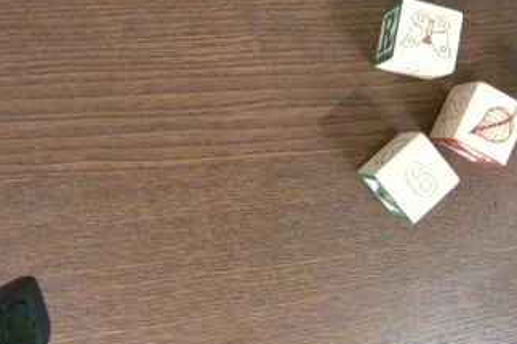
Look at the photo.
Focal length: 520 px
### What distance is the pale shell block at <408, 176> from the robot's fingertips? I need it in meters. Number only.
0.15

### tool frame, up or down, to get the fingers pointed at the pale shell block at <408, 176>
down

